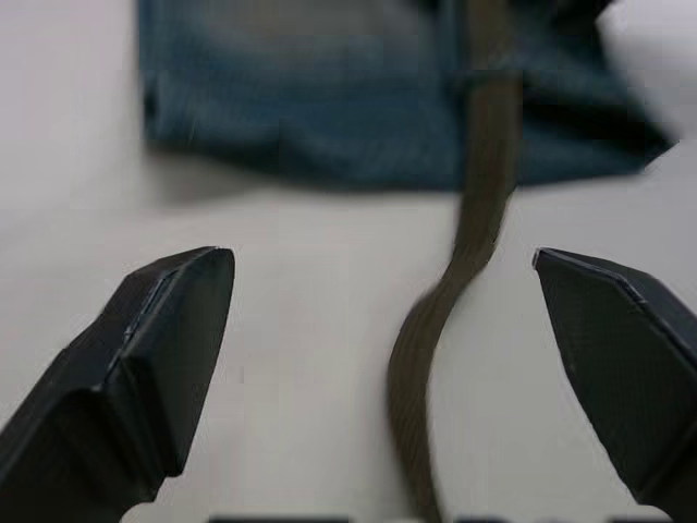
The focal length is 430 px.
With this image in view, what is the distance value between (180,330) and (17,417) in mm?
23

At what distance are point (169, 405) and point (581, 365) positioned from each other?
2.93 inches

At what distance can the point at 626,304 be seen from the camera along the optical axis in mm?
69

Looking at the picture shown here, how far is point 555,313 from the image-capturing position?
0.303 feet

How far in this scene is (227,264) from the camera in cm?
9.8

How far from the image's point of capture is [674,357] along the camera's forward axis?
6.0 cm

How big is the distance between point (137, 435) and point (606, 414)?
3.03 inches

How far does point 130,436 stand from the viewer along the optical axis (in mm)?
59

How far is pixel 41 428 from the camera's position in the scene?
0.052m

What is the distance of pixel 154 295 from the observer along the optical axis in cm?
6.8

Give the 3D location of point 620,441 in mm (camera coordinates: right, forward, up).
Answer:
(46, 71, -30)

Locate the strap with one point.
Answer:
(436, 328)

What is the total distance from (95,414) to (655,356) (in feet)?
0.261

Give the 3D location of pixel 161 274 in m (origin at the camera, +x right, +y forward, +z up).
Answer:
(-0.031, 0.073, -0.002)

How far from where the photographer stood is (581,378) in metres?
0.083
